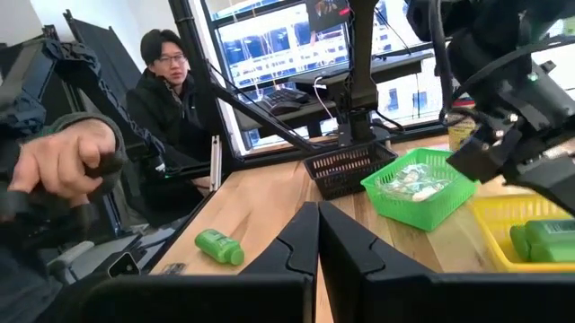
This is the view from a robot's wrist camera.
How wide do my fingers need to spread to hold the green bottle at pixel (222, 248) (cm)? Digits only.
3.4

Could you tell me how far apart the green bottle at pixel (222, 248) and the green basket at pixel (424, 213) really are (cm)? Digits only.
28.1

